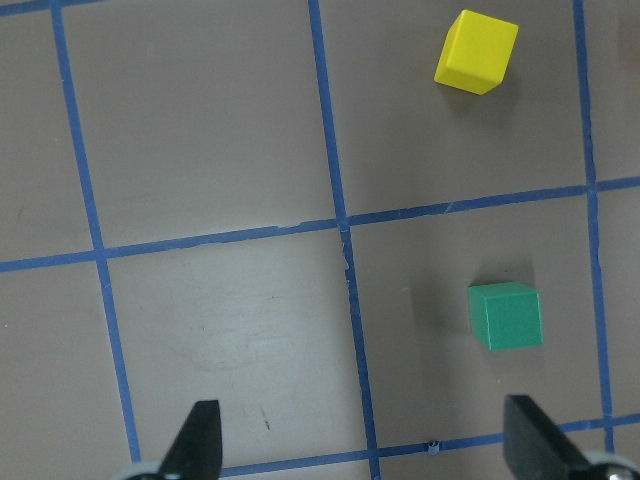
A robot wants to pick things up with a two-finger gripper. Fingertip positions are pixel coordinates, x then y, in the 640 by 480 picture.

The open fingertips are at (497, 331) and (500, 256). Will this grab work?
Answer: No

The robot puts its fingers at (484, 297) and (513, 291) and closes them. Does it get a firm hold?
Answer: No

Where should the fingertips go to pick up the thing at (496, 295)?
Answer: [[492, 273], [492, 352]]

